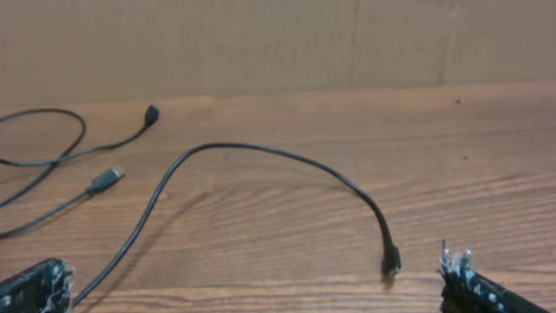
Work out how far the spot at pixel [114, 301] is from the camera's viewpoint. Answer in a sentence.
=> From the lens, the spot at pixel [114, 301] is about 11.4 in away.
I need to know: is the spot at pixel [479, 233] nearer the camera than the spot at pixel [18, 170] is? Write 1 for yes and 0 for no.
=> 1
Distance from the spot at pixel [18, 170] to the spot at pixel [114, 301]? Answer in a sentence.
=> The distance of the spot at pixel [114, 301] from the spot at pixel [18, 170] is about 10.1 in.
What distance is the spot at pixel [10, 110] from the camera at? Answer in a sentence.
=> In camera coordinates, the spot at pixel [10, 110] has a depth of 23.3 in.
Quick one: depth of the spot at pixel [299, 33]? Answer in a sentence.
=> The camera is separated from the spot at pixel [299, 33] by 22.9 in.
